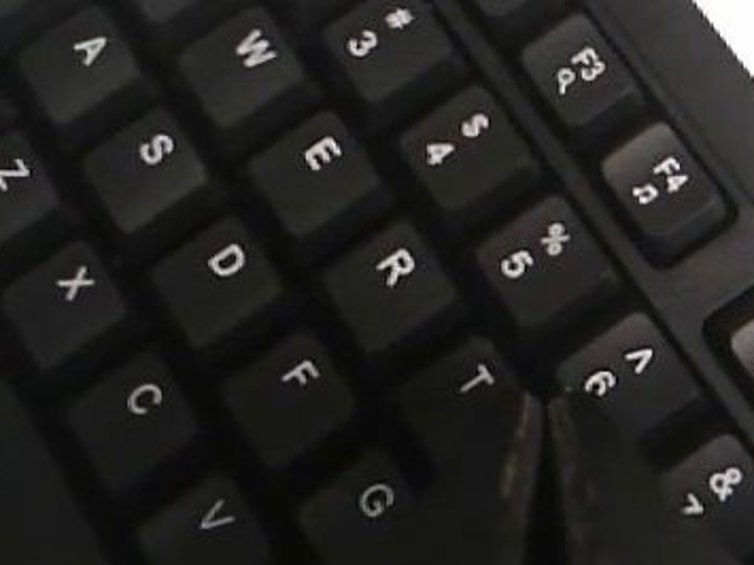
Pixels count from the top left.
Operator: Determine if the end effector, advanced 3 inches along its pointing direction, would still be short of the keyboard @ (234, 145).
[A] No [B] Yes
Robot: A
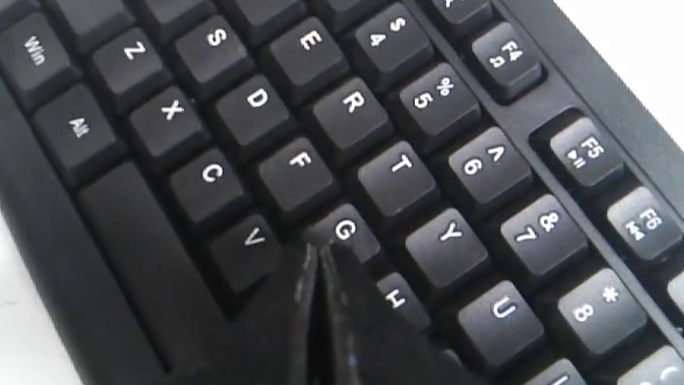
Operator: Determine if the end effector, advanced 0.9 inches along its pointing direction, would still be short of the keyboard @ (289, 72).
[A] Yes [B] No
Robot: A
